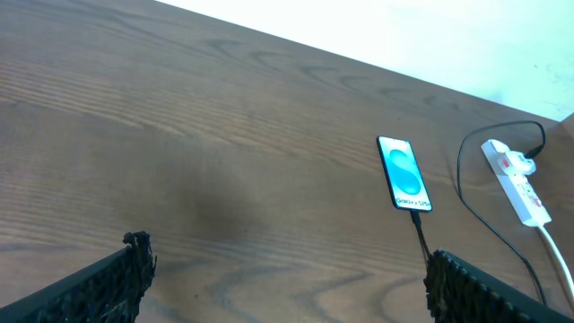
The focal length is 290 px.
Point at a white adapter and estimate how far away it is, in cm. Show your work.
Location: (511, 166)
Opposite edges: (499, 141), (545, 223)
Size in the image = sqrt((545 - 499)**2 + (223 - 141)**2) = 94 px
Physical size ~ 19.1 cm
Distance = focal length * physical size / size in the image = 290 * 19.1 / 94 = 58.9 cm
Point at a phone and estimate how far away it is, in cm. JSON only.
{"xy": [409, 194], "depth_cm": 50.9}
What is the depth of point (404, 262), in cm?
43.3
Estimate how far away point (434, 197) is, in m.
0.535
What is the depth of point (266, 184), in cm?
43.4
